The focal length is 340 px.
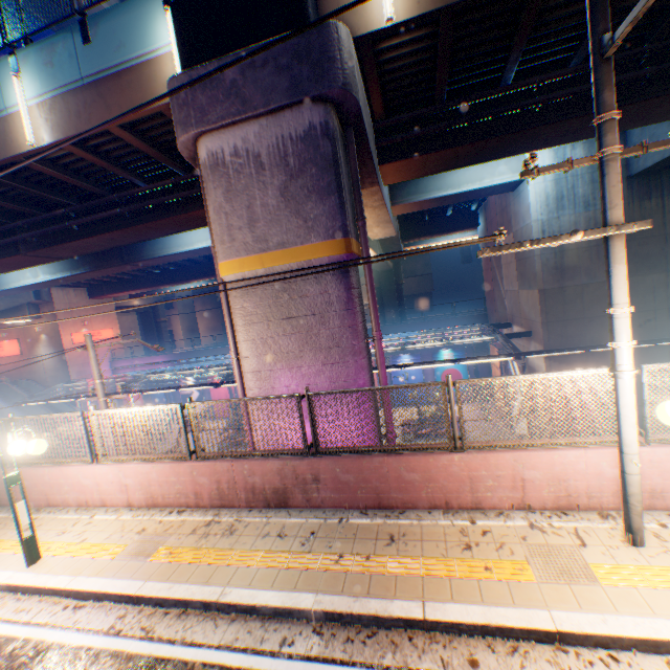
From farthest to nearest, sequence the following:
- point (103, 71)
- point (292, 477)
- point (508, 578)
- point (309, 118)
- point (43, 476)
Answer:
point (103, 71), point (43, 476), point (309, 118), point (292, 477), point (508, 578)

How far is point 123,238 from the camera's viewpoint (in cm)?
1436

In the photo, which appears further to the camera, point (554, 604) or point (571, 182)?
point (571, 182)

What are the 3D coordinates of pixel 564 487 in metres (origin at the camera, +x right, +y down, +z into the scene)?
(3.57, 2.37, 5.21)

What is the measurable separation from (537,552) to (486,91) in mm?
11090

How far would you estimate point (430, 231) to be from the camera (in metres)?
26.1

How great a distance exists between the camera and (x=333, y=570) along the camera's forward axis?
15.8 feet

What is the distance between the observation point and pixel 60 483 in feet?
25.3

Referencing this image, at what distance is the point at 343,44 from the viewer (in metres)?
6.72

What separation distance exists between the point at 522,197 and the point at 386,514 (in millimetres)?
15352

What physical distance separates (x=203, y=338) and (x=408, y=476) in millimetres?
55973

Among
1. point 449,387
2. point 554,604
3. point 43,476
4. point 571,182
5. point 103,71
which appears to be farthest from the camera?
point 571,182

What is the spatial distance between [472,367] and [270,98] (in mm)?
25161

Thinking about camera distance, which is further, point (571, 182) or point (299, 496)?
point (571, 182)

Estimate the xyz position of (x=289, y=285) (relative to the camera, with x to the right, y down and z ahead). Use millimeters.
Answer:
(-1028, -1123, 7562)

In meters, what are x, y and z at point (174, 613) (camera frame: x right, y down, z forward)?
(-2.26, 3.92, 4.70)

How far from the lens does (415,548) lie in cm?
499

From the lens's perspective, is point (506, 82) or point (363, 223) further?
point (506, 82)

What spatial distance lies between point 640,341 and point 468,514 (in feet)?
40.5

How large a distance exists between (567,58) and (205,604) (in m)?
14.7

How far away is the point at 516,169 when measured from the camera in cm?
1454

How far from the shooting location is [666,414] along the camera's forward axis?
3658 mm

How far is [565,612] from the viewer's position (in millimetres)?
3723
